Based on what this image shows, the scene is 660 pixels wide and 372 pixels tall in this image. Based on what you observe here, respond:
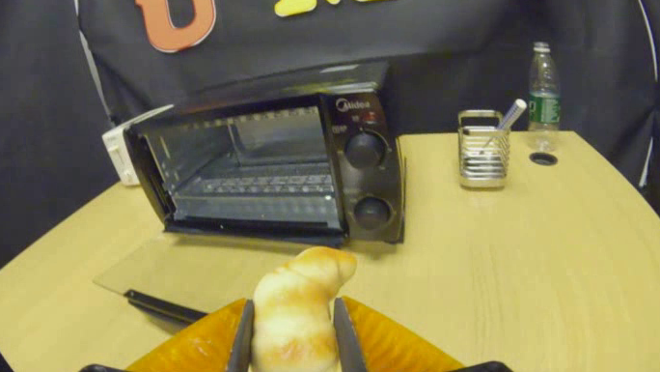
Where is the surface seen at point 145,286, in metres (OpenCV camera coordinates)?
(-0.253, 0.162, 0.354)

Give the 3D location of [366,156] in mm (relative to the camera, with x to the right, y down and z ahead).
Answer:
(37, -34, 309)

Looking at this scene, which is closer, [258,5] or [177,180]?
[177,180]

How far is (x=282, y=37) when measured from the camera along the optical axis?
0.703m

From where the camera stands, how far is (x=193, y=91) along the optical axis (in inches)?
31.97

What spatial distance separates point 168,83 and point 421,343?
0.976 metres

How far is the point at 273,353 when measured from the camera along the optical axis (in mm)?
105

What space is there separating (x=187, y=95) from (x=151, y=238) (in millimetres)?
544

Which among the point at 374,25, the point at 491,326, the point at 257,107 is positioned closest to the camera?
the point at 491,326

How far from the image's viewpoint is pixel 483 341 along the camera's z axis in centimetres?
22.5

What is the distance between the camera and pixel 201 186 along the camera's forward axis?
47.1 centimetres

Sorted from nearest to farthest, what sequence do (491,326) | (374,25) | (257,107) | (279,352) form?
(279,352)
(491,326)
(257,107)
(374,25)

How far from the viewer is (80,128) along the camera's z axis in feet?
2.556

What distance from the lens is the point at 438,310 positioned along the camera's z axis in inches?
10.80

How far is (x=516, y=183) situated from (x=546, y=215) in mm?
110

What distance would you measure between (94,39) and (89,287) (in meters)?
0.966

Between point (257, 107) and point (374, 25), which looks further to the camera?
point (374, 25)

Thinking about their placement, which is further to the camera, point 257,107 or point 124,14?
point 124,14

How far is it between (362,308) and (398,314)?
0.576ft

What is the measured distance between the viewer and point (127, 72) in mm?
793

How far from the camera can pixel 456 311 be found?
268mm

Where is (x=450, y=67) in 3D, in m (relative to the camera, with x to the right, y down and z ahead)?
(0.299, -0.319, 0.659)

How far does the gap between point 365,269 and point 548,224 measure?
27.0cm
